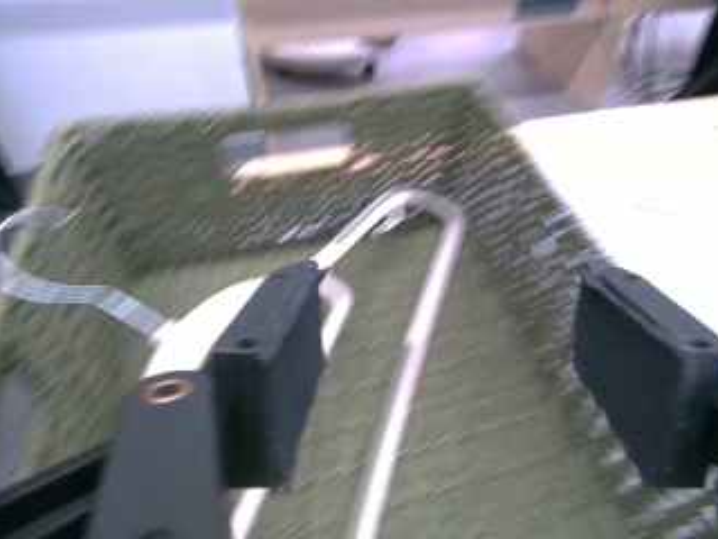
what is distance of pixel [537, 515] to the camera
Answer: 242 mm
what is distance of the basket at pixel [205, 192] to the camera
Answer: 335 mm
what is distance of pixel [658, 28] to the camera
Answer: 1834 mm
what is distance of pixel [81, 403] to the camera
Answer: 254 mm
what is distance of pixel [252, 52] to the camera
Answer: 1334 mm
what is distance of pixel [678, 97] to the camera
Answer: 1418 mm
